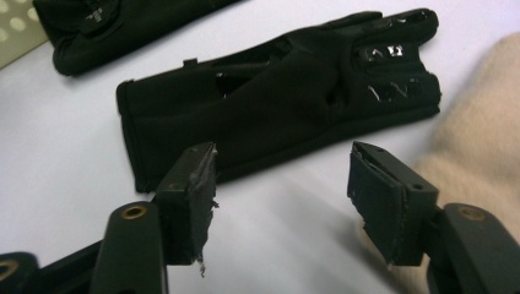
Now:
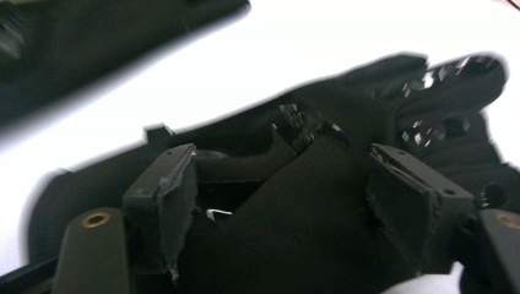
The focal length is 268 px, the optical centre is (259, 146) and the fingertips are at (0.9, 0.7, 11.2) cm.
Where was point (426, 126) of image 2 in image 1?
[373, 50]
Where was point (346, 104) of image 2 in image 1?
[319, 37]
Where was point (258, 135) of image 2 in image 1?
[259, 56]
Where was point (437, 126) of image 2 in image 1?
[381, 50]
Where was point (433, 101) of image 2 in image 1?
[381, 36]
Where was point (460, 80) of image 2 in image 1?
[403, 24]
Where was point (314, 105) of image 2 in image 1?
[299, 41]
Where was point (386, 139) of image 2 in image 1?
[347, 57]
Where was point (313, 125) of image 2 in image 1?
[296, 51]
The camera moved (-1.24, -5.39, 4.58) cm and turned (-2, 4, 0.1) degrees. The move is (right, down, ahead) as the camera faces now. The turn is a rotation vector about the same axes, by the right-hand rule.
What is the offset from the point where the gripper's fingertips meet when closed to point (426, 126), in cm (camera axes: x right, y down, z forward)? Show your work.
Match in image 1: (373, 50)
Lens distortion: small
Without the rotation = (373, 50) rotated by (2, -4, -0.1) degrees = (353, 42)
Shift in y = 42 - 126 = -84 px
Pixels from centre = 42 - 146 = -104 px
Depth = (focal length * move down - pixels from centre * move ahead) / shift = (268 * (-5.39) - (-104) * 4.58) / (-84) = (-1444.52 - (-476.32)) / (-84) = -968.2 / (-84) = 11.5 cm
Right of the camera = (x - centre x) * depth / focal length = (426 - 259) * 11.5 / 268 = 7.2 cm
Down from the camera = (y - centre y) * depth / focal length = (126 - 146) * 11.5 / 268 = -0.9 cm
From the fingertips = (right, down, depth) - fingertips = (7.2, -0.9, 11.5) - (0.9, 0.7, 11.2) = (6.3, -1.6, 0.3) cm
Between the fingers? no
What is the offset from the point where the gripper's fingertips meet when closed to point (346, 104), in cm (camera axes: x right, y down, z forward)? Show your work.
Match in image 1: (319, 37)
Lens distortion: small
Without the rotation = (319, 37) rotated by (2, -4, -0.1) degrees = (300, 27)
Shift in y = 27 - 104 = -77 px
Pixels from centre = 27 - 146 = -119 px
Depth = (focal length * move down - pixels from centre * move ahead) / shift = (268 * (-5.39) - (-119) * 4.58) / (-77) = (-1444.52 - (-545.02)) / (-77) = -899.5 / (-77) = 11.7 cm
Right of the camera = (x - centre x) * depth / focal length = (346 - 259) * 11.7 / 268 = 3.8 cm
Down from the camera = (y - centre y) * depth / focal length = (104 - 146) * 11.7 / 268 = -1.8 cm
From the fingertips = (right, down, depth) - fingertips = (3.8, -1.8, 11.7) - (0.9, 0.7, 11.2) = (2.9, -2.5, 0.5) cm
Between the fingers? no
